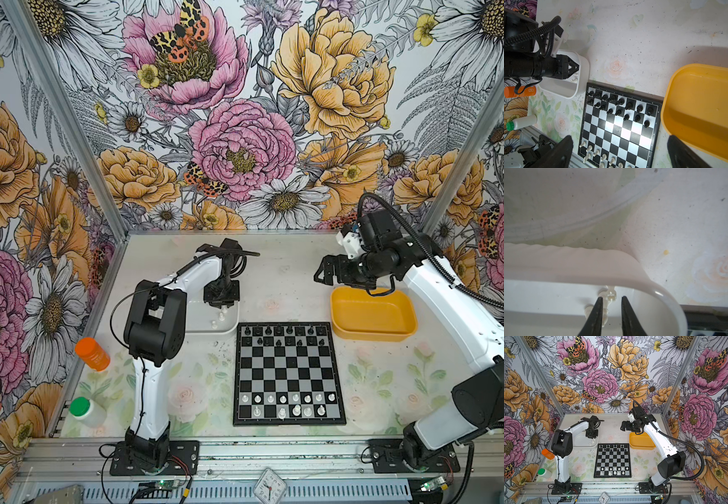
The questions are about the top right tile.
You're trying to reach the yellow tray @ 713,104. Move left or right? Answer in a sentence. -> With respect to the fingers, the yellow tray @ 713,104 is located on the right.
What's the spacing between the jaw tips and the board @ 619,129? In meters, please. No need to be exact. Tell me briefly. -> Straight-line range from the fingertips to the board @ 619,129: 0.26 meters.
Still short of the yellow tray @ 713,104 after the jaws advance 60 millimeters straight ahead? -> Yes.
